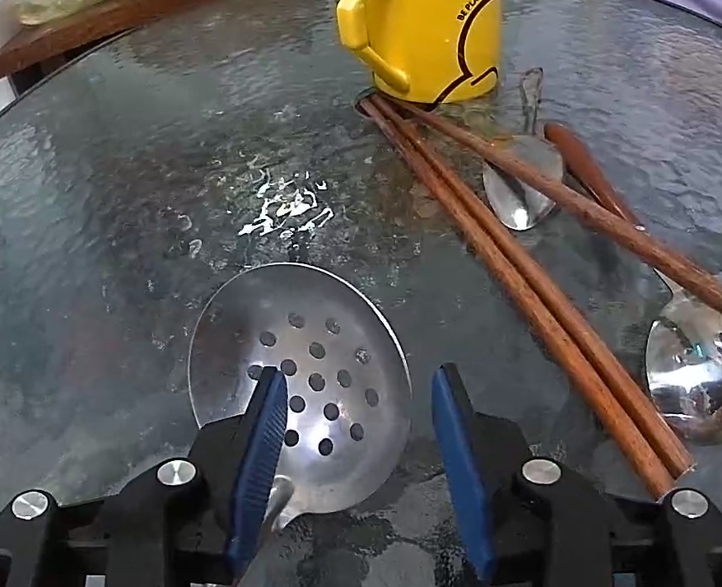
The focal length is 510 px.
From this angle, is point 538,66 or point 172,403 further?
point 538,66

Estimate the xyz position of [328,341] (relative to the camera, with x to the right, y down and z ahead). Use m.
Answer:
(-0.008, 0.012, 0.128)

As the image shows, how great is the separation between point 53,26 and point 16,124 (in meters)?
0.412

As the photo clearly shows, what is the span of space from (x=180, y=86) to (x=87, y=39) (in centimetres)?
43.8

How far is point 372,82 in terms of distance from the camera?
0.994 ft

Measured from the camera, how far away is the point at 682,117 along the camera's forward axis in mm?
251

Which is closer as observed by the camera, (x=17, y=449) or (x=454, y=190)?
(x=17, y=449)

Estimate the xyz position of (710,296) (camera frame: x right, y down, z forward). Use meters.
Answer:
(0.100, 0.003, 0.120)

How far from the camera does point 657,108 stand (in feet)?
0.847

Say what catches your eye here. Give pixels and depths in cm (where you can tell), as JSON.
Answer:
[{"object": "perforated steel skimmer", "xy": [298, 380]}, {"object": "table", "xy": [75, 186], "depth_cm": 26.4}, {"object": "yellow ceramic mug", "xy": [430, 10], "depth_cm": 23.0}]

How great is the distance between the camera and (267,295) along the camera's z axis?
136mm

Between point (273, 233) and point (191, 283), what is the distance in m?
0.042

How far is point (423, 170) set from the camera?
0.227m

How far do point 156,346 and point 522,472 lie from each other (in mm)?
145

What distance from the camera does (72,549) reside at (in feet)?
0.213

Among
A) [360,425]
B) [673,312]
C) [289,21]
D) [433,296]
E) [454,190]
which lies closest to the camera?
[360,425]

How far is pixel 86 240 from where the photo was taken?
0.746ft

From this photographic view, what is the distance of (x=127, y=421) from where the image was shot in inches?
6.25
